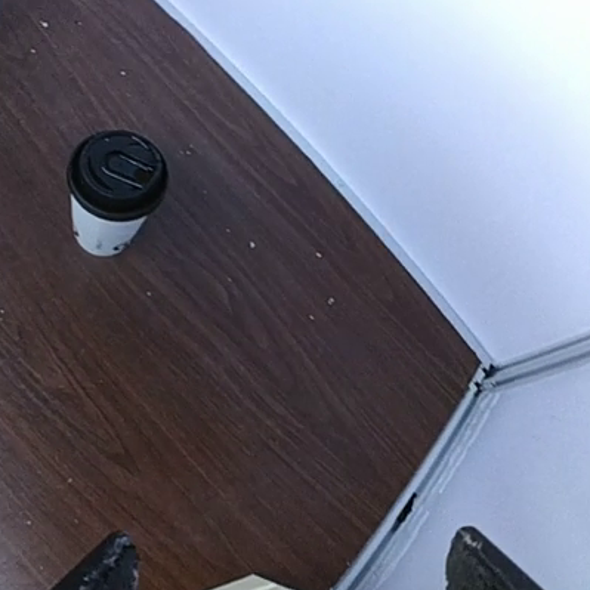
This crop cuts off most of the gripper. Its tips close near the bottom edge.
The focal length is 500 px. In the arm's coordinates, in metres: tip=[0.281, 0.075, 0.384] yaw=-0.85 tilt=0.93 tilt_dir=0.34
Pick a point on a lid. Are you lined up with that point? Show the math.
Lid: pixel (119, 169)
Spot straight below the gripper: (105, 512)
Error right in the image ~ -0.034 m (measured in the arm's xy plane; from this camera angle, the point appears right of the landing spot)
Error up in the image ~ 0.269 m
Image right, in the arm's axes = (cos(yaw), sin(yaw)) = (cos(-0.85), sin(-0.85)) = (0.660, -0.751)
Image up, in the arm's axes = (-sin(yaw), cos(yaw)) = (0.751, 0.660)
Move = error right * image right + error up * image up = -0.034 * (0.660, -0.751) + 0.269 * (0.751, 0.660) = (0.180, 0.203) m
Target = tip + move = (0.281, 0.075) + (0.180, 0.203) = (0.461, 0.278) m
Distance to move = sqrt(0.180**2 + 0.203**2) = 0.271 m
Lined up (within 0.02 m)? 0.271 >= 0.02, so no
